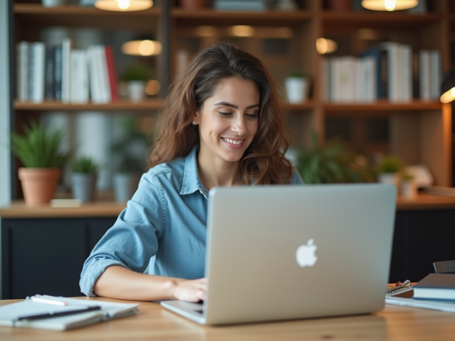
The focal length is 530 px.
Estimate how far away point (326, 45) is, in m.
3.584
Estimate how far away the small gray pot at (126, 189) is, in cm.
304.9
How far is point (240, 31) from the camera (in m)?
3.508
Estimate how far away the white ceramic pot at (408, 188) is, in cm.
321.3
